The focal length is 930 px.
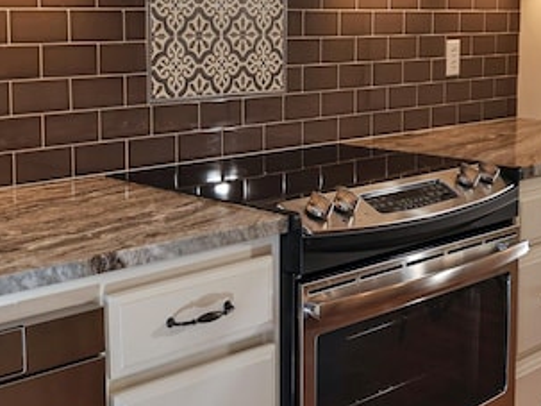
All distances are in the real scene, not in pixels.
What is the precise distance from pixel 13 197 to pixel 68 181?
8.1 inches

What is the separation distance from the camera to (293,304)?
1783 millimetres

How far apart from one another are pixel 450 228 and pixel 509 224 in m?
0.29

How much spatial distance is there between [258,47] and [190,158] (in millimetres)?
362

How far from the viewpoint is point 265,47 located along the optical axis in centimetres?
250

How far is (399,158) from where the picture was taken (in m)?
2.44

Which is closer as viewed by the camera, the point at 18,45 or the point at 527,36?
the point at 18,45

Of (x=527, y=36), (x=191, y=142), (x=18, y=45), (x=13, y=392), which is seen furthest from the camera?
(x=527, y=36)

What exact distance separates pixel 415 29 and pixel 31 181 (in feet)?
4.67

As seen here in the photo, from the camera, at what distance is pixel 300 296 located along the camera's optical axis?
178cm

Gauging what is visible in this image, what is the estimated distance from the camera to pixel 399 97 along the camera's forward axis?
9.63ft

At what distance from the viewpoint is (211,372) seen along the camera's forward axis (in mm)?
1663

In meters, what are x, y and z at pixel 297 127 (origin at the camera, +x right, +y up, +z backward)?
(0.08, 0.21, -2.63)

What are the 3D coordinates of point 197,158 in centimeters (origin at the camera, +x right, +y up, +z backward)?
(-19, 11, -239)

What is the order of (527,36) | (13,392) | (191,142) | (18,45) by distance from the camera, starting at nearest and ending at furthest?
1. (13,392)
2. (18,45)
3. (191,142)
4. (527,36)

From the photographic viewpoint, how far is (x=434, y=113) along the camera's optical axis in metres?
3.08

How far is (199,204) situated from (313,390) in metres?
0.42

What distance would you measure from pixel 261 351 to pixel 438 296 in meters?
0.51

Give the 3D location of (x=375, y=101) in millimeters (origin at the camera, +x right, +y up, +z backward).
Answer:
(323, 313, -2859)

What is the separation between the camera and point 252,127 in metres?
2.51

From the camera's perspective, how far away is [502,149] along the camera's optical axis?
8.65ft

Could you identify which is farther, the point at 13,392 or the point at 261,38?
the point at 261,38

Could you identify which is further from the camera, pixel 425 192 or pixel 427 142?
pixel 427 142
